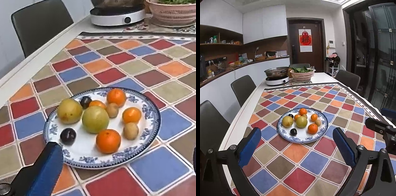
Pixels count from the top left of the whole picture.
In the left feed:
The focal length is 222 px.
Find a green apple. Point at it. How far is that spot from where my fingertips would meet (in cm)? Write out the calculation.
Where the fingertips would meet: at (129, 145), depth ≈ 12.9 cm
Green apple: at (95, 119), depth ≈ 37.3 cm
Ahead = object depth - fingertip depth = 37.3 - 12.9 = 24.4 cm
Right of the fingertips ≈ -5.7 cm
Down from the fingertips ≈ 2.3 cm
Total distance = √(ahead² + right² + down²) = √(24.4² + (-5.7)² + 2.3²) = 25.2 cm
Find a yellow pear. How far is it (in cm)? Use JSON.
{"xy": [70, 111], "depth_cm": 39.2}
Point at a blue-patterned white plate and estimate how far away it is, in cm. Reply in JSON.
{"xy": [146, 142], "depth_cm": 34.4}
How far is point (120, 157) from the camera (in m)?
0.33
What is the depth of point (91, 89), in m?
0.52
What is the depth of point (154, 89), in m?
0.50
